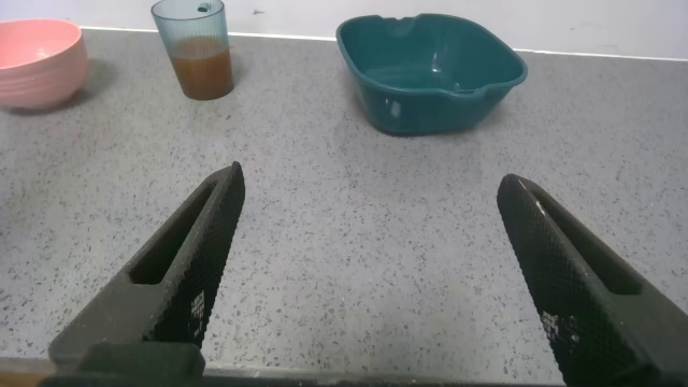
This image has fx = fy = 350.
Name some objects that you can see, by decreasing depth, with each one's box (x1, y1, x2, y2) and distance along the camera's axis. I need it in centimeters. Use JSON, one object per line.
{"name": "teal plastic basin", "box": [336, 14, 527, 135], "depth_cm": 52.8}
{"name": "cup with brown liquid", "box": [152, 0, 233, 100], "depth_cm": 40.9}
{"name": "pink bowl", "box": [0, 19, 88, 109], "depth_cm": 39.2}

